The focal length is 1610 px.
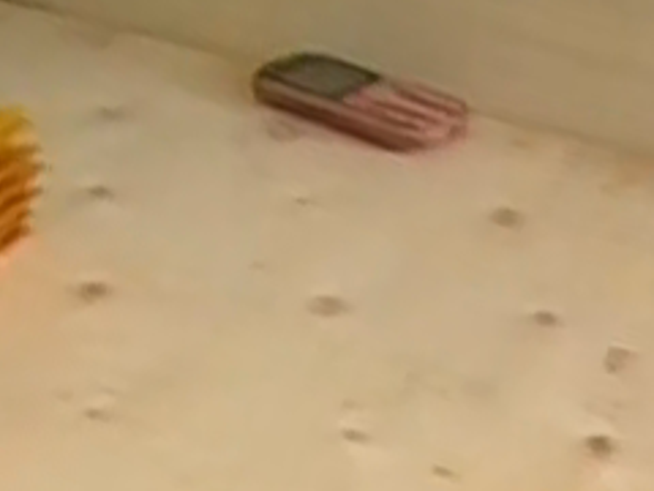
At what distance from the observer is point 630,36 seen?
1.03m

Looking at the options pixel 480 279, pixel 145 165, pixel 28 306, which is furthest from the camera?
pixel 145 165

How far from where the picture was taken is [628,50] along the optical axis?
3.393 ft

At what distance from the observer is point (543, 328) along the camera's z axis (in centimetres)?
80.8

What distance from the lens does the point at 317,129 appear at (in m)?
1.01

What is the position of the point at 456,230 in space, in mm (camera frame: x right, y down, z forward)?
(71, -8, 881)

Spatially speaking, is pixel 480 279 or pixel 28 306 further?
pixel 480 279

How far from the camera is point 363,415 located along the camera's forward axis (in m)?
0.71

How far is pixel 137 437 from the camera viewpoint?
2.227 feet

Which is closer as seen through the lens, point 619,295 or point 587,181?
point 619,295

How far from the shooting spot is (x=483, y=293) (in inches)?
32.87

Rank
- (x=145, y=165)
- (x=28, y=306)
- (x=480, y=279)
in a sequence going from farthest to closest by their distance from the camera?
(x=145, y=165) → (x=480, y=279) → (x=28, y=306)

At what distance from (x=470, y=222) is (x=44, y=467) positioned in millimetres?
328

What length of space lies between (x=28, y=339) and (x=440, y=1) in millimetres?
452

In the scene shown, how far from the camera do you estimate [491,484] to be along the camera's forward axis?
0.68 meters

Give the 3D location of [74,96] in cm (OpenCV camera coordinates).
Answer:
(-15.8, -9.3, 101.9)

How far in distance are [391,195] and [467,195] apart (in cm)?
4.4

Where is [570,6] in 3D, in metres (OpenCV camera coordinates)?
(0.157, -0.153, 1.040)

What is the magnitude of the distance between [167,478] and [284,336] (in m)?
0.14

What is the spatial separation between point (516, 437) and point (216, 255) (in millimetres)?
204

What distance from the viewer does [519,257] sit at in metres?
0.88

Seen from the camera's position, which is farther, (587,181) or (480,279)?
(587,181)

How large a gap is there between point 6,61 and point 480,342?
16.16 inches
